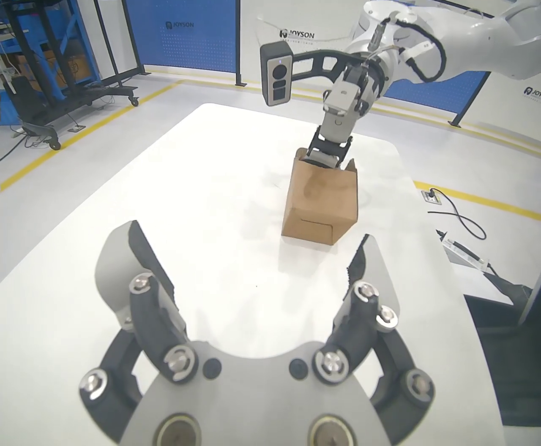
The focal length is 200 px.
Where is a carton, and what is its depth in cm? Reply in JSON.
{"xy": [321, 202], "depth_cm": 25.2}
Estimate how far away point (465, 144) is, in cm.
214.3
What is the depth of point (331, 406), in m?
0.047
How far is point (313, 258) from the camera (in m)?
0.288
